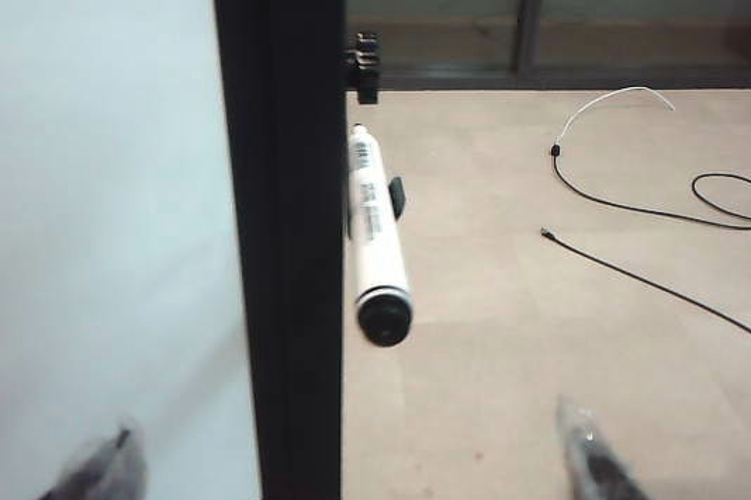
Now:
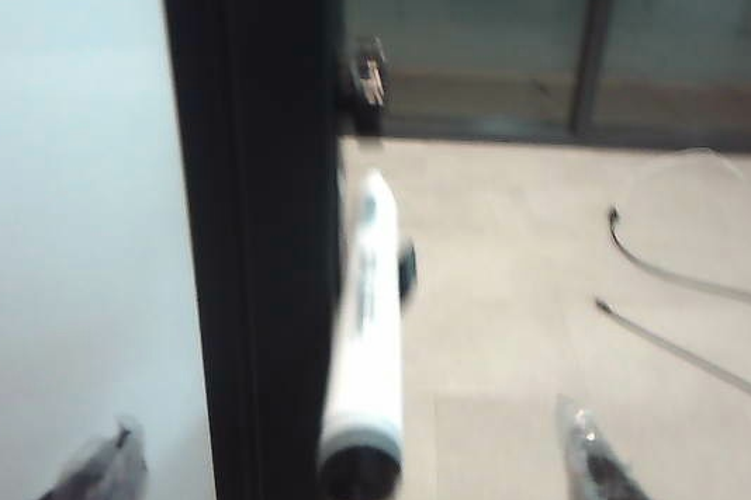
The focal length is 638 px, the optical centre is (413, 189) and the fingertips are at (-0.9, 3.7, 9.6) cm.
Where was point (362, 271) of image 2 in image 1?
[365, 199]
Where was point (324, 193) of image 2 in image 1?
[338, 145]
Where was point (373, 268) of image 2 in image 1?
[373, 196]
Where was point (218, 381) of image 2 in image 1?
[254, 291]
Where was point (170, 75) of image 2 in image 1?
[217, 57]
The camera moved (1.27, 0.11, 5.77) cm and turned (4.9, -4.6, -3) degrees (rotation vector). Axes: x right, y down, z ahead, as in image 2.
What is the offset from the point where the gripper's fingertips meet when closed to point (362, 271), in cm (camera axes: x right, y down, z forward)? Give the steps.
Match in image 1: (365, 199)
Lens distortion: small
Corrected for the turn = (365, 199) rotated by (-4.9, 4.6, 3) degrees = (414, 252)
Disparity in x = 414 - 362 = 52 px
Pixels from centre = 414 - 413 = 1 px
Depth = (focal length · move right - pixels from centre · move ahead) / disparity = (638 · 1.27 - 1 · 5.77) / 52 = (810.26 - 5.77) / 52 = 804.49 / 52 = 15.5 cm
Right of the camera = (x - centre x) · depth / focal length = (362 - 413) · 15.5 / 638 = -1.2 cm
Down from the camera = (y - centre y) · depth / focal length = (271 - 189) · 15.5 / 638 = 2.0 cm
Offset = (right, down, depth) - fingertips = (-1.2, 2.0, 15.5) - (-0.9, 3.7, 9.6) = (-0.3, -1.7, 5.9) cm
Between the fingers? no
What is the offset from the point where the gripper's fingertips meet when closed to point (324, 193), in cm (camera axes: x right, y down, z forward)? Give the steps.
Match in image 1: (338, 145)
Lens distortion: small
Corrected for the turn = (338, 145) rotated by (-4.9, 4.6, 3) degrees = (391, 197)
Disparity in x = 391 - 324 = 67 px
Pixels from centre = 391 - 413 = -22 px
Depth = (focal length · move right - pixels from centre · move ahead) / disparity = (638 · 1.27 - (-22) · 5.77) / 67 = (810.26 - (-126.94)) / 67 = 937.2 / 67 = 14.0 cm
Right of the camera = (x - centre x) · depth / focal length = (324 - 413) · 14.0 / 638 = -2.0 cm
Down from the camera = (y - centre y) · depth / focal length = (193 - 189) · 14.0 / 638 = 0.1 cm
Offset = (right, down, depth) - fingertips = (-2.0, 0.1, 14.0) - (-0.9, 3.7, 9.6) = (-1.1, -3.6, 4.4) cm
Between the fingers? no
